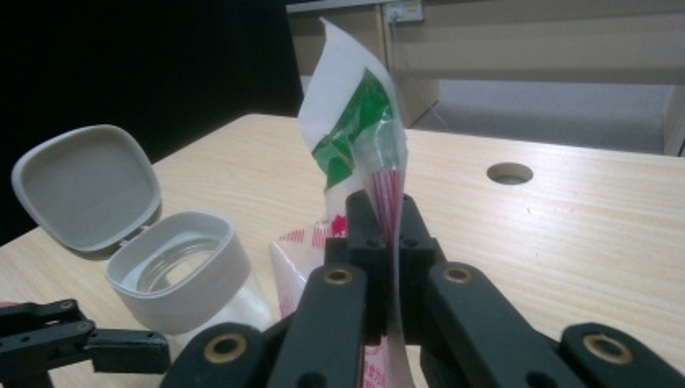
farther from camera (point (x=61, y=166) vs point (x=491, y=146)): point (x=491, y=146)
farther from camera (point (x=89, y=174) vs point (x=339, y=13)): point (x=339, y=13)
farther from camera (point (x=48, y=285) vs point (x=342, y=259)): point (x=48, y=285)
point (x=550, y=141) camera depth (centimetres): 168.4
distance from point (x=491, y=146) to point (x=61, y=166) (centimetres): 45.1
